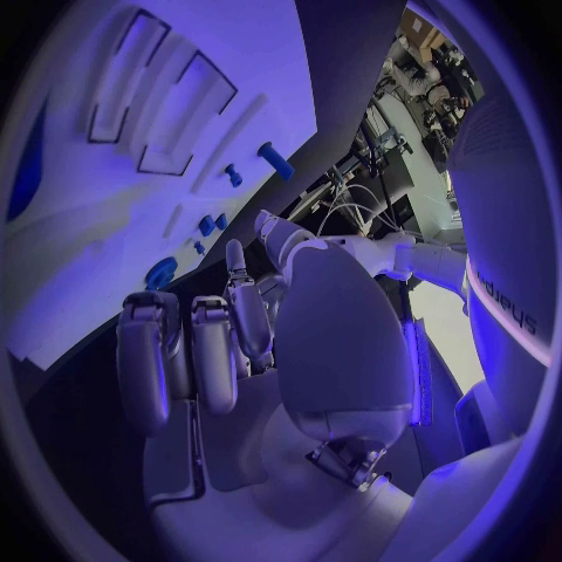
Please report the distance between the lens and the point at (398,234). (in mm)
about 387 mm
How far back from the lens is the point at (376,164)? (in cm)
about 58.8 cm
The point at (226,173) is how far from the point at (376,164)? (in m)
about 0.766 m
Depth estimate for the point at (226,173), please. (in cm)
about 16.2 cm
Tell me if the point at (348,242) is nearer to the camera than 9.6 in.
no
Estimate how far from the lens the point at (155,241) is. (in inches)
about 6.4 in
